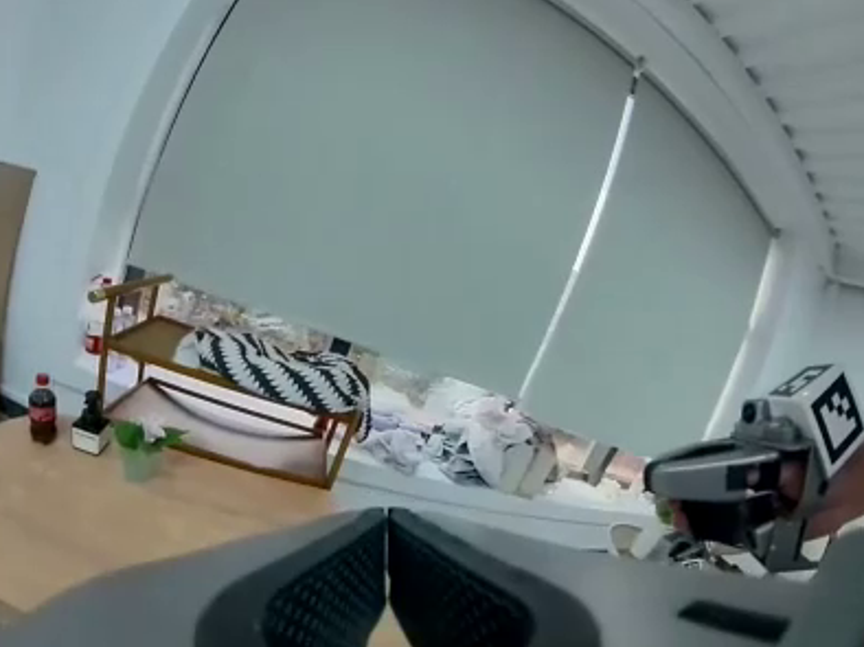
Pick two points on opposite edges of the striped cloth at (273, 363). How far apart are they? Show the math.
Physical size ≈ 48.2 cm
Edge pixels: (199, 331), (368, 404)
Size in pixels = √((368 - 199)² + (404 - 331)²) = 184 px
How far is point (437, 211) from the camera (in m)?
1.18
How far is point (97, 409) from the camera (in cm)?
58.6
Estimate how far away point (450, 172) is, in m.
1.15
